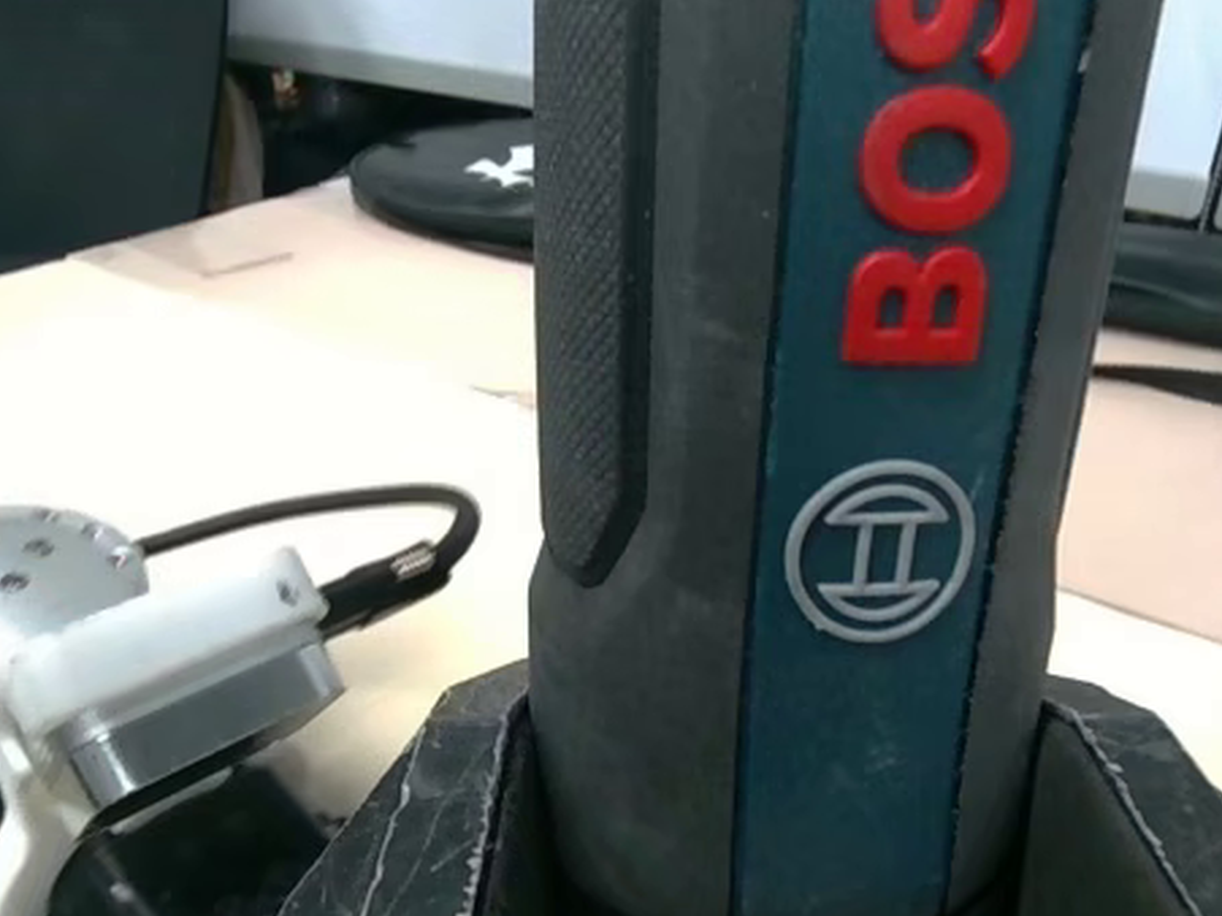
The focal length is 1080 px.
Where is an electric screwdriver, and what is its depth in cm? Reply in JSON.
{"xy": [833, 150], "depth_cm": 5.7}
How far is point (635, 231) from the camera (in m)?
0.06
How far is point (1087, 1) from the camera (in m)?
0.06
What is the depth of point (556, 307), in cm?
6.5
